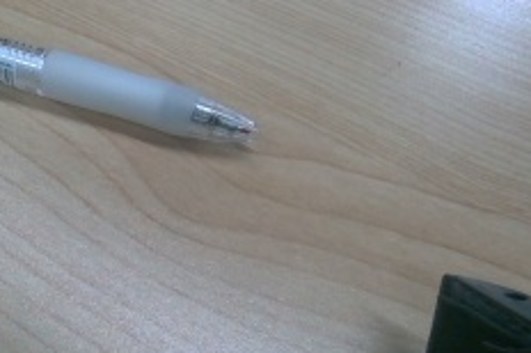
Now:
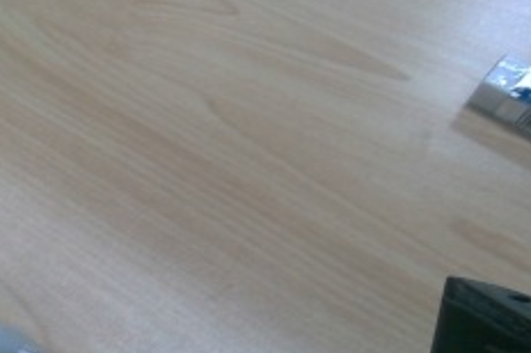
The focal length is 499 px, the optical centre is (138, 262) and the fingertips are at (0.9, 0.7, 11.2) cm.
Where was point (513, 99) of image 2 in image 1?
out of view
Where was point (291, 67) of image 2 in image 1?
out of view
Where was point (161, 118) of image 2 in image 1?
out of view
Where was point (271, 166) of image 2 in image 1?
out of view
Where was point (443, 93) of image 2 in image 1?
out of view
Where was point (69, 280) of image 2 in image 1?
[223, 62]
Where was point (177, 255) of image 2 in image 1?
[335, 39]
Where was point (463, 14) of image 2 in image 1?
out of view
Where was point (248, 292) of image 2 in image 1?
[419, 69]
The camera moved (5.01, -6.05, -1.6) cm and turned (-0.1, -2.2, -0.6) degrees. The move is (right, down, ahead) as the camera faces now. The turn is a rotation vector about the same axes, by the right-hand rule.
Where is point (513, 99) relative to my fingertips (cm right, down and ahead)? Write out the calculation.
In image 1: out of view, so can't triangulate
Depth ≈ 16.6 cm
Right of the camera = (x - centre x) * depth / focal length = (513 - 138) * 16.6 / 499 = 12.5 cm
Down from the camera = (y - centre y) * depth / focal length = (99 - 262) * 16.6 / 499 = -5.4 cm
From the fingertips = (right, down, depth) - fingertips = (12.5, -5.4, 16.6) - (0.9, 0.7, 11.2) = (11.6, -6.1, 5.4) cm
If I closed now, would that point be between the fingertips? no
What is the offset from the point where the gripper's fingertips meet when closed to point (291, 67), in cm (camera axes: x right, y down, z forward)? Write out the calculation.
In image 1: out of view, so can't triangulate
Depth ≈ 18.9 cm
Right of the camera = (x - centre x) * depth / focal length = (291 - 138) * 18.9 / 499 = 5.8 cm
Down from the camera = (y - centre y) * depth / focal length = (67 - 262) * 18.9 / 499 = -7.4 cm
From the fingertips = (right, down, depth) - fingertips = (5.8, -7.4, 18.9) - (0.9, 0.7, 11.2) = (4.9, -8.1, 7.7) cm
If I closed now, would that point be between the fingertips? no
